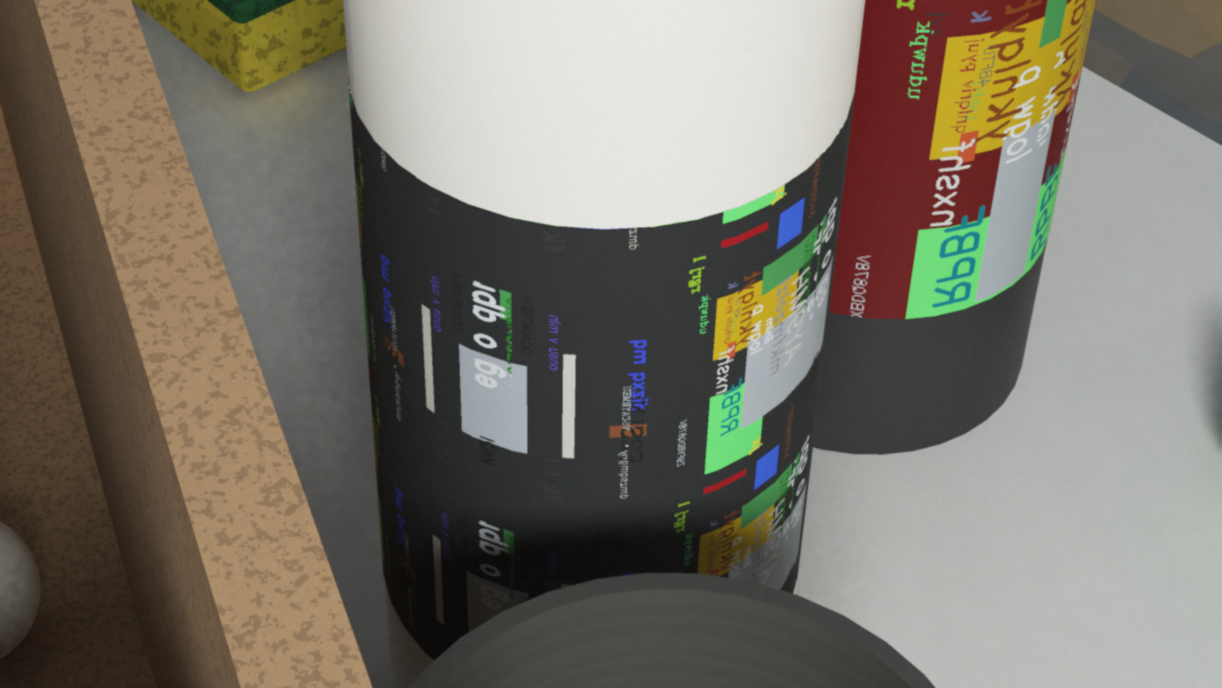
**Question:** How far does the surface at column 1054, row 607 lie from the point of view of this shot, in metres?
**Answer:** 0.468

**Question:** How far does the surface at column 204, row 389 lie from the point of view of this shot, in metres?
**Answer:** 0.268

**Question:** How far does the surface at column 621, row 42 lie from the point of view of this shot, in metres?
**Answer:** 0.299

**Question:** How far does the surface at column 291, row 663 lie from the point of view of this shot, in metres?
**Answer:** 0.239

